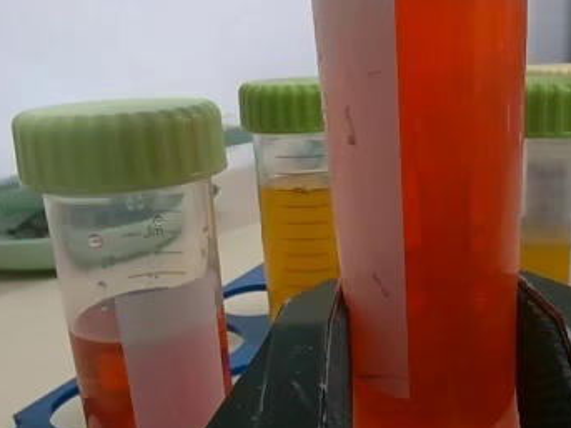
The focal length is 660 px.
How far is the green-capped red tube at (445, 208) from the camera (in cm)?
8.8
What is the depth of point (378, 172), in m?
0.081
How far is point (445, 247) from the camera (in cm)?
8.2
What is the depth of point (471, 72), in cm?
7.7
